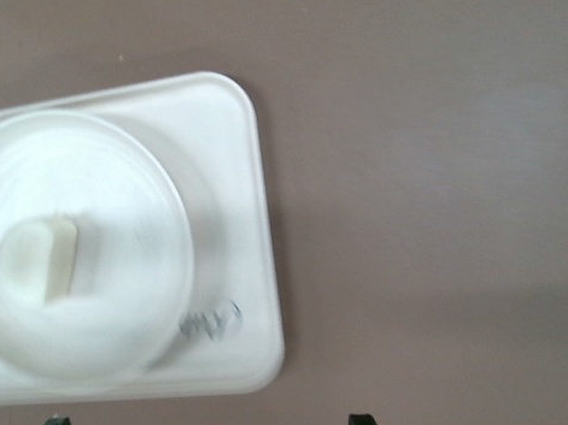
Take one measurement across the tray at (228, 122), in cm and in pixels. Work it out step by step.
True span ~ 23.0 cm
Edge pixels: (58, 100), (97, 400)
Apparent span = sqrt((97 - 58)**2 + (400 - 100)**2) = 303 px
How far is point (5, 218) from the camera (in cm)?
35.8
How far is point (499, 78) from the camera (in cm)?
28.5
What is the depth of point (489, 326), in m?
0.306
